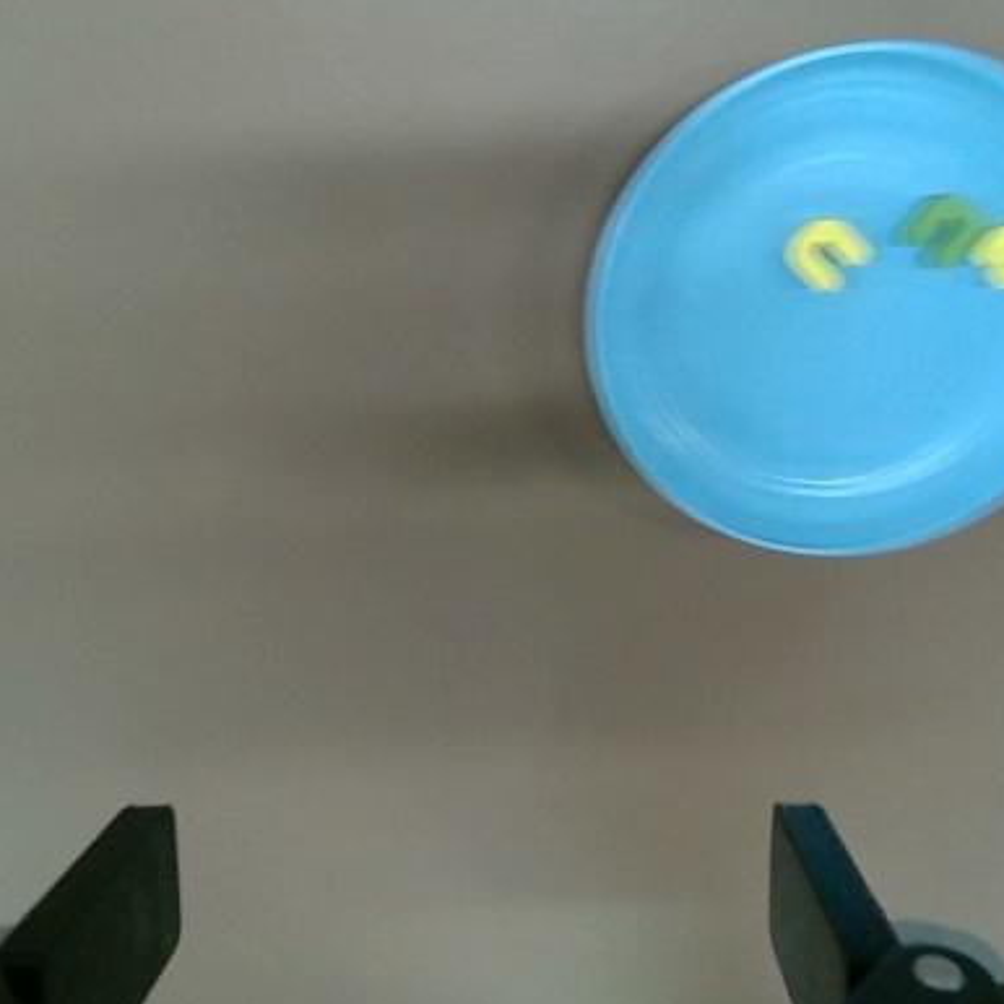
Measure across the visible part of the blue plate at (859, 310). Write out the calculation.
Actual span: about 19.5 cm
Edge pixels: (862, 45), (862, 552)
Span in pixels = 552 - 45 = 507 px
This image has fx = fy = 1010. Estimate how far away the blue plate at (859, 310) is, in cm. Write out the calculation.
Distance from the camera = focal length * actual span / span in pixels = 1010 * 19.5 / 507 = 38.8 cm
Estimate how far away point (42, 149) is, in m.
0.378
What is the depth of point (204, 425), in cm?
42.2
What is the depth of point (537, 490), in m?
0.432
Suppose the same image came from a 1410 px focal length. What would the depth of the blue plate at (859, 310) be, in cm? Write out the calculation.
Distance from the camera = focal length * actual span / span in pixels = 1410 * 19.5 / 507 = 54.2 cm
